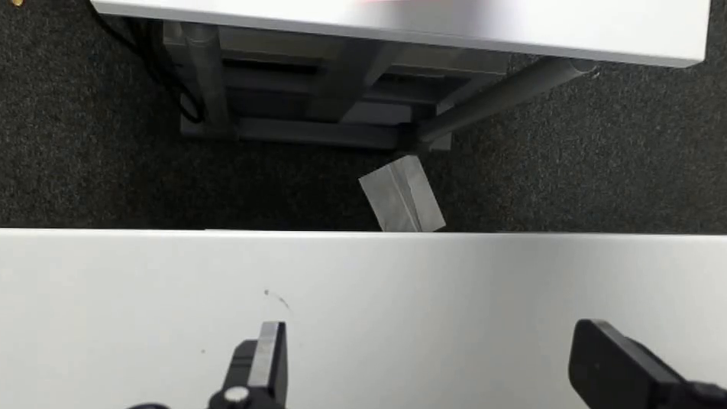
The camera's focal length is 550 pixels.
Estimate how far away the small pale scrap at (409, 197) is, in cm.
131.6
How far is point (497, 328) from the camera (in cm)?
36.3
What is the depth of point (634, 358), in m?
0.132
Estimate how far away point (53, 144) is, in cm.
117.3
